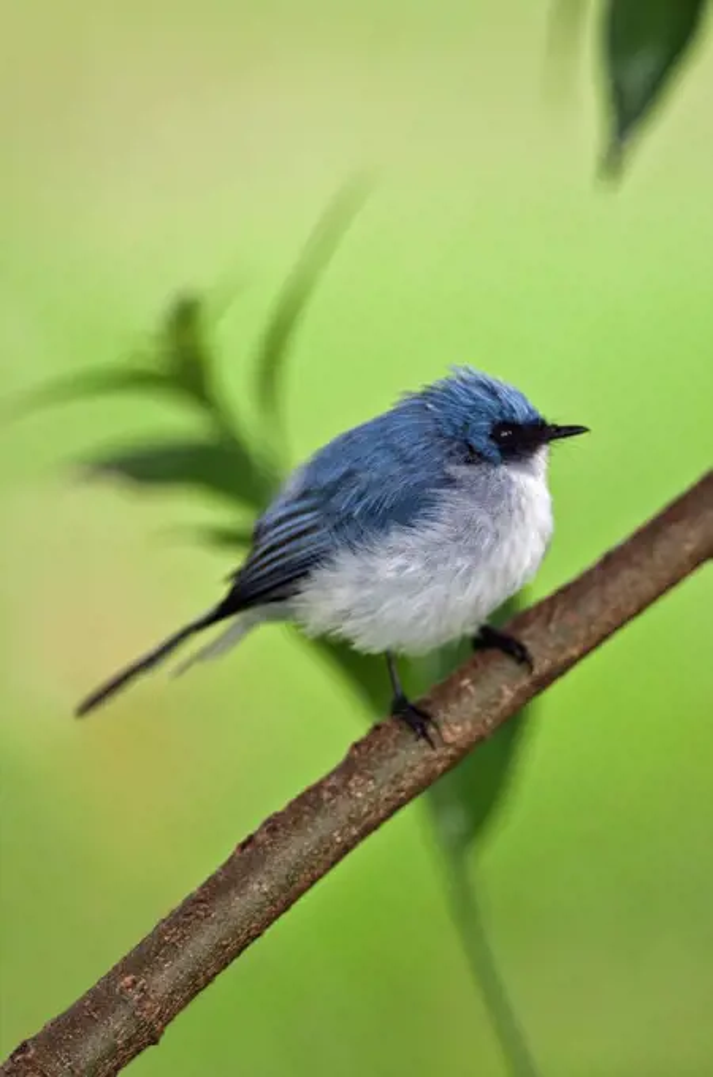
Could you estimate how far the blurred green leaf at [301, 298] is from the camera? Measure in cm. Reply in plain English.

The blurred green leaf at [301, 298] sits 34.4 centimetres from the camera.

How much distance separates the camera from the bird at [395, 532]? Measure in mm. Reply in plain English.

From the lens, the bird at [395, 532] is about 389 millimetres away.

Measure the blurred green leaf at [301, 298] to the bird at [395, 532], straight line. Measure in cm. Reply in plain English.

As the crow flies, the blurred green leaf at [301, 298] to the bird at [395, 532] is 6.2 centimetres.

